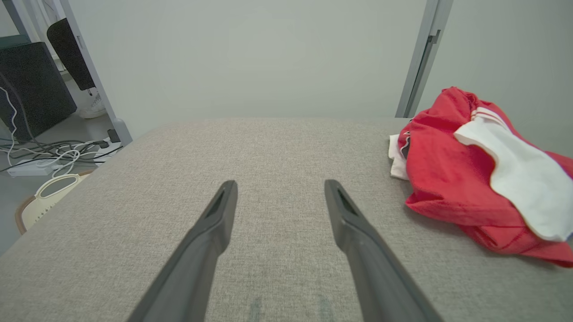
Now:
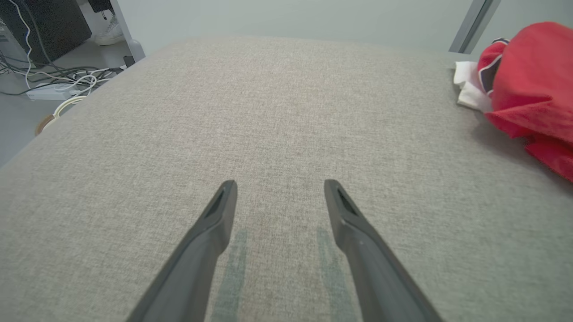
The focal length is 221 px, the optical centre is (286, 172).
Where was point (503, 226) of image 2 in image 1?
[429, 292]
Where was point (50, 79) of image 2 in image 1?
[32, 155]
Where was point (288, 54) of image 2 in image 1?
[253, 139]
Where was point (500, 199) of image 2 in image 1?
[426, 265]
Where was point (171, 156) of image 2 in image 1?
[146, 254]
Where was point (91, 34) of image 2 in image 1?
[76, 108]
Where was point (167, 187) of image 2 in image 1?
[142, 286]
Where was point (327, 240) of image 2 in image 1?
out of view
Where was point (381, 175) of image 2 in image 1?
[327, 255]
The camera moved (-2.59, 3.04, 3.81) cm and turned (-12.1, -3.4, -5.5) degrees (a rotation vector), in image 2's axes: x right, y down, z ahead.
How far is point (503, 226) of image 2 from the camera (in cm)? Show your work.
Match in image 1: (429, 292)
Lens distortion: too large to triangulate
Estimated depth ≈ 13.0 cm
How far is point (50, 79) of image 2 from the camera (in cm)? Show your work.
Match in image 1: (32, 155)
Lens distortion: too large to triangulate
Estimated depth ≈ 94.8 cm
